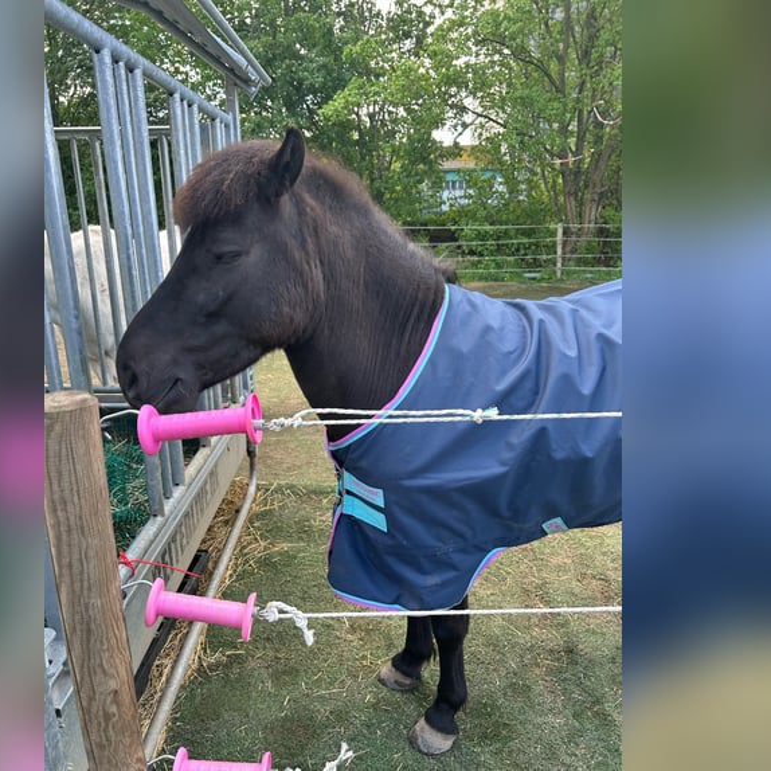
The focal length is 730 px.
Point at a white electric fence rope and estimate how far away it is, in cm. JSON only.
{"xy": [310, 637], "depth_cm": 98.1}
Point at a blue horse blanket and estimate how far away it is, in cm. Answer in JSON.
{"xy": [482, 466], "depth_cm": 133.0}
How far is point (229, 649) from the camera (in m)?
1.885
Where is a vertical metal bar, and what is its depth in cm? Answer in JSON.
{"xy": [61, 253], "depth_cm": 132.7}
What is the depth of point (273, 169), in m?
1.394
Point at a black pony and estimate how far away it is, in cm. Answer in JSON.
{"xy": [380, 355], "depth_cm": 146.7}
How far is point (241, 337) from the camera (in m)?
1.406
